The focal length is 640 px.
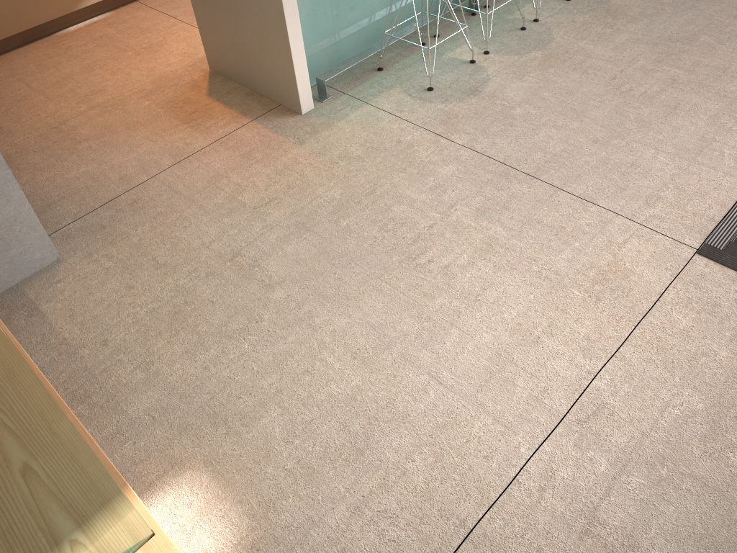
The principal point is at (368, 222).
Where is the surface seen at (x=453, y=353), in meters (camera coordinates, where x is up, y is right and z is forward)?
(-0.42, 0.27, 2.02)

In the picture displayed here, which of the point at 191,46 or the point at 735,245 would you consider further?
the point at 191,46

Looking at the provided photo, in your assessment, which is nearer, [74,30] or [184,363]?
[184,363]

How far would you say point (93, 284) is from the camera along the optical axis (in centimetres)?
239

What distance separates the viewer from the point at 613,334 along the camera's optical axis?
2.03 metres

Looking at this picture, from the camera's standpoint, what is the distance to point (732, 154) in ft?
8.68

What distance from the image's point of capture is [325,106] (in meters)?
3.19

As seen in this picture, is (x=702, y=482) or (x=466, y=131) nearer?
(x=702, y=482)

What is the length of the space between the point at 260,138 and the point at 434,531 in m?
1.96

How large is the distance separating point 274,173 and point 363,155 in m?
0.40

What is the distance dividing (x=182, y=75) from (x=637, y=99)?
239 cm

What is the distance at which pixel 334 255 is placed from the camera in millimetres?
2397

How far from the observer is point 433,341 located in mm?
2063

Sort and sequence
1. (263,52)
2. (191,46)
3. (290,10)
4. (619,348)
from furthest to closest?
(191,46) > (263,52) > (290,10) > (619,348)

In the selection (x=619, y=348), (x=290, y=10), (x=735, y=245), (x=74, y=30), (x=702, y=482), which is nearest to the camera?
(x=702, y=482)

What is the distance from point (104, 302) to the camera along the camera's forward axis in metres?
2.32

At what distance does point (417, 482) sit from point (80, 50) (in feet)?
11.1

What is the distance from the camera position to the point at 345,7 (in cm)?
328

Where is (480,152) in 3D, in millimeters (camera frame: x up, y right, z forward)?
(312, 493, 2801)

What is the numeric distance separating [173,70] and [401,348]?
235cm

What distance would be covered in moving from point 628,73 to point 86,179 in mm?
2667

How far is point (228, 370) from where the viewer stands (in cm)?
205

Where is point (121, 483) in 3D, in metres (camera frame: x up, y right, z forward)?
(-0.66, -0.62, 1.60)
